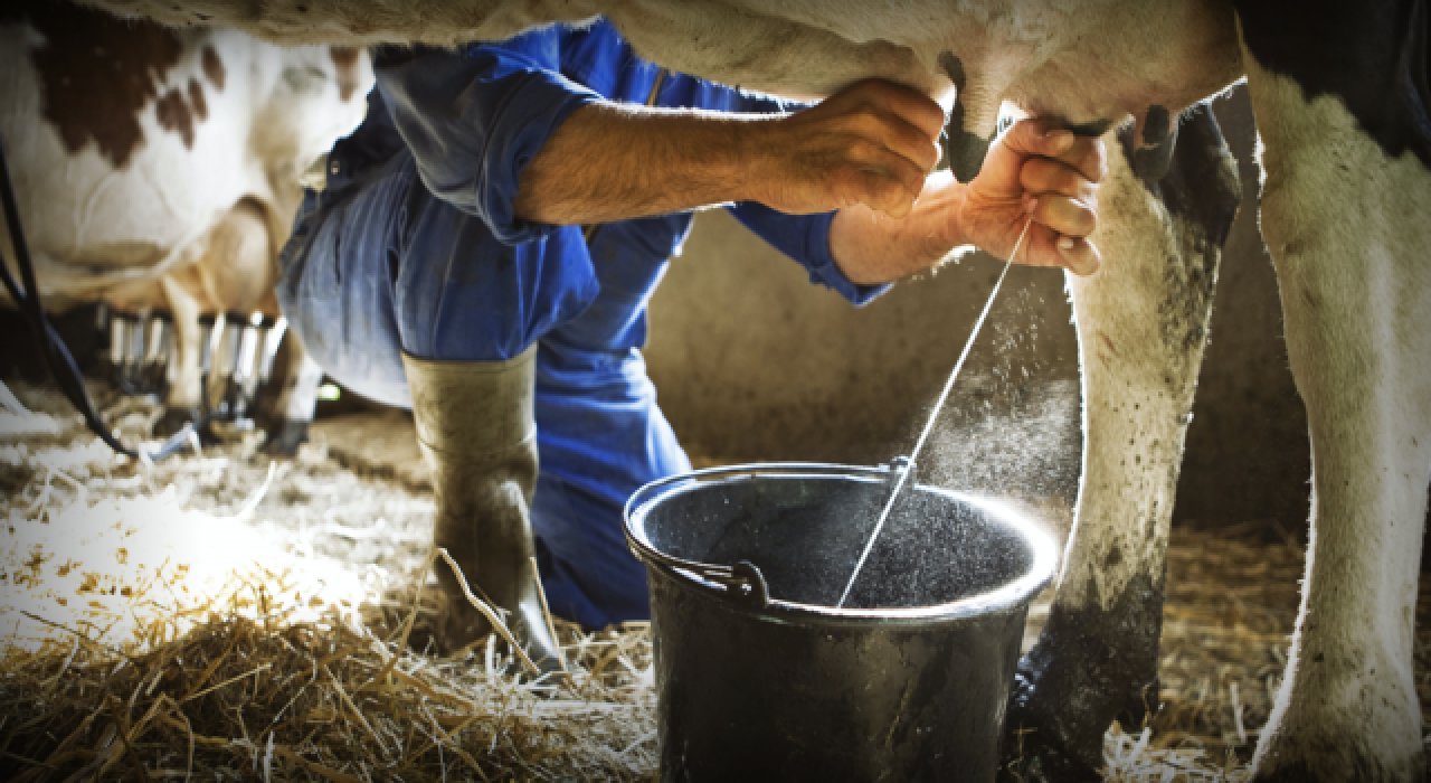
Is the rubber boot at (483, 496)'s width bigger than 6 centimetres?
yes
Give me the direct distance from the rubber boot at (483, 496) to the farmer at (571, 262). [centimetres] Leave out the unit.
26.3
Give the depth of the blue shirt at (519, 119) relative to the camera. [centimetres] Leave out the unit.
89.5
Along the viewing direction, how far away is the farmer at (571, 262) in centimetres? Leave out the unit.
113.9
